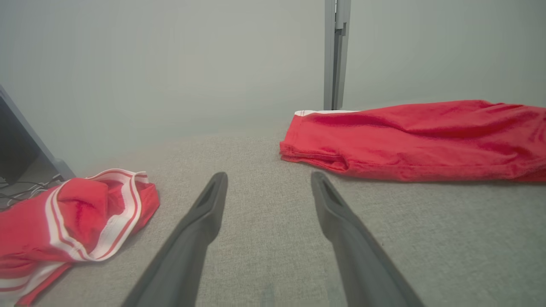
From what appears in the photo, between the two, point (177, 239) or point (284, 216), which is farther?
point (284, 216)

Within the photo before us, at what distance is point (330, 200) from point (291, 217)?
0.126m

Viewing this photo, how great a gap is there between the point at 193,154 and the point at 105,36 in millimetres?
470

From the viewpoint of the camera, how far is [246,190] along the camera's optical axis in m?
0.240

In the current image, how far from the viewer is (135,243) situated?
200 mm

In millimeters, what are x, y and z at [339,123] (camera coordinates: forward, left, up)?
(312, -99, 37)

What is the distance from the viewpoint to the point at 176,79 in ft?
1.985

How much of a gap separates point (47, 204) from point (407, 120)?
421 millimetres

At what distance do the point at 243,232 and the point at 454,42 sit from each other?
86.9cm

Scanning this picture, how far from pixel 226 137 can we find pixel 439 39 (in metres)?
0.736

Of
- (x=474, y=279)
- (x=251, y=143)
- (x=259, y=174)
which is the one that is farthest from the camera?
(x=251, y=143)

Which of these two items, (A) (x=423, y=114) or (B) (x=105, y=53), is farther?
(B) (x=105, y=53)

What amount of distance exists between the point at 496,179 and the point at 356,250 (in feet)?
0.805

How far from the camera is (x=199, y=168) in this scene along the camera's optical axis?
0.294 metres

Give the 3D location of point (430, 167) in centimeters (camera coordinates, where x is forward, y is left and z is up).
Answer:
(20.5, -15.5, -1.8)

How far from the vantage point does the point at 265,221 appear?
20.1 centimetres

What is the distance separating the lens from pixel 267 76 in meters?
0.636

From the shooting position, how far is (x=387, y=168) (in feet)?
0.703

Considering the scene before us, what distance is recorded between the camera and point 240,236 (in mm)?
192

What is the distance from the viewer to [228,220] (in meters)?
0.208

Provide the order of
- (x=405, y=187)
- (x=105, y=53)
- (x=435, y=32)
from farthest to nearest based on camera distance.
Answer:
(x=435, y=32) > (x=105, y=53) > (x=405, y=187)

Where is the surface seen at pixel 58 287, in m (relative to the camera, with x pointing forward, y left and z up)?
(0.173, 0.190, -0.122)
